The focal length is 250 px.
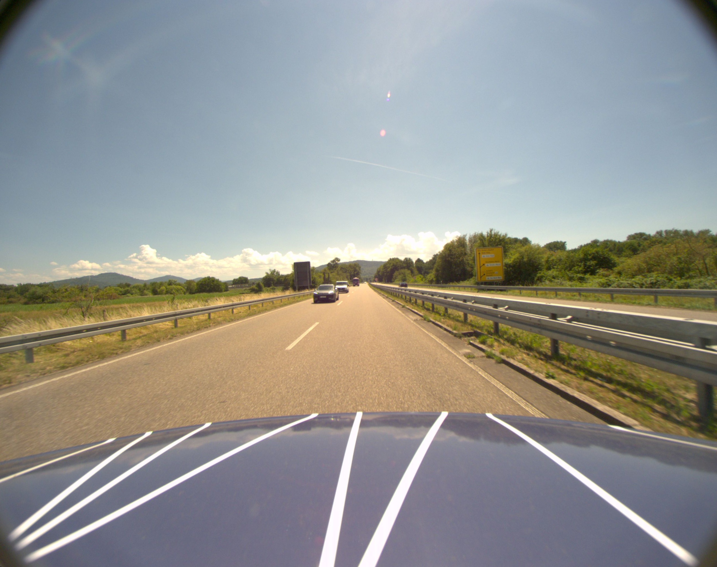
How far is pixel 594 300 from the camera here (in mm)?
16418

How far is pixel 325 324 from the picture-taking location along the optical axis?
10.3 meters

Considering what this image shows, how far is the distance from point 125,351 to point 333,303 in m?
14.4

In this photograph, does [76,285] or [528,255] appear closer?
[76,285]

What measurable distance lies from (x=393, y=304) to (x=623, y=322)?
1270cm

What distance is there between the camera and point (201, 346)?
7307mm

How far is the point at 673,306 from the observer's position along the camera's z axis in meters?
11.9

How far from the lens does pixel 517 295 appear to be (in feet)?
78.8

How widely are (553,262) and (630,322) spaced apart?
24.0 metres

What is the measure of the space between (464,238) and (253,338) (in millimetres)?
50956

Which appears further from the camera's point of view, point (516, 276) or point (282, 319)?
point (516, 276)

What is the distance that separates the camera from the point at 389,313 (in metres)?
14.2

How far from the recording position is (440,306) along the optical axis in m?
10.0

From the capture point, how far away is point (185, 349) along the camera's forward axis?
6986 mm

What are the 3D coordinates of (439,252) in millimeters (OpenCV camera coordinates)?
(15930, -6707, 50577)

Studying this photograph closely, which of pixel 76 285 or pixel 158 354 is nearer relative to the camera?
pixel 158 354

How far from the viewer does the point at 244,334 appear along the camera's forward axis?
8760 mm

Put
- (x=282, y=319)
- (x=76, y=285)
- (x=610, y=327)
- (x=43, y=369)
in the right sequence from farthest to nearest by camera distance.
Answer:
1. (x=76, y=285)
2. (x=282, y=319)
3. (x=610, y=327)
4. (x=43, y=369)

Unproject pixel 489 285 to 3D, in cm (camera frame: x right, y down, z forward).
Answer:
(1744, -19, 3397)

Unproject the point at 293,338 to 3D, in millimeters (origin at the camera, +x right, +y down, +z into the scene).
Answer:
(-2071, 1623, 7827)

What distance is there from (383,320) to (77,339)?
949 centimetres

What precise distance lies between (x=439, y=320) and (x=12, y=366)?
492 inches

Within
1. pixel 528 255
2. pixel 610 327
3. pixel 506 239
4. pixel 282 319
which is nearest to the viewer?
pixel 610 327
